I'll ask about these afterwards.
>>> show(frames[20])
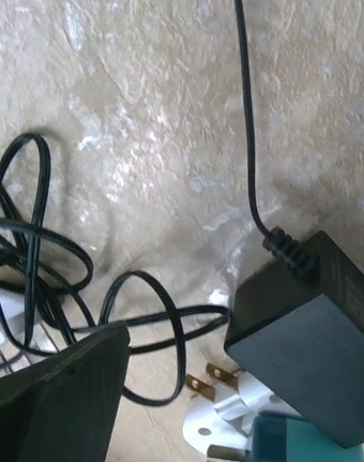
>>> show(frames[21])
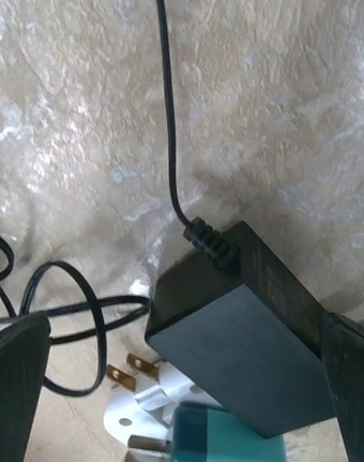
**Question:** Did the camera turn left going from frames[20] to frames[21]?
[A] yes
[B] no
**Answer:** [B]

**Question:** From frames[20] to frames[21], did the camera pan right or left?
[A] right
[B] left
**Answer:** [A]

